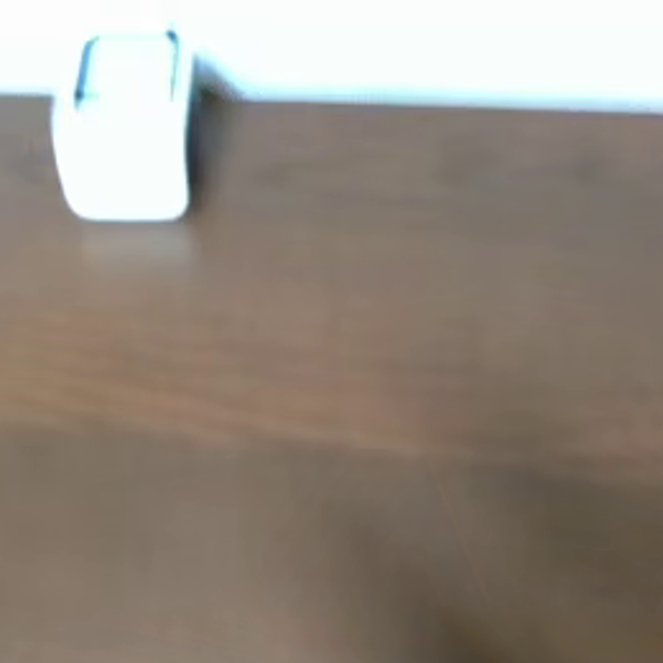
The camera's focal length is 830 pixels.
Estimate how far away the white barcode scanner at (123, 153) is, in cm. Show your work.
Real span ~ 12.7 cm
Edges: (123, 34), (123, 220)
Span in the image = 220 - 34 = 186 px
Distance from the camera = focal length * real span / span in the image = 830 * 12.7 / 186 = 56.7 cm
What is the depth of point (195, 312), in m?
0.525
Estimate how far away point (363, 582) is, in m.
0.401
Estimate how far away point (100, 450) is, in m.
0.464
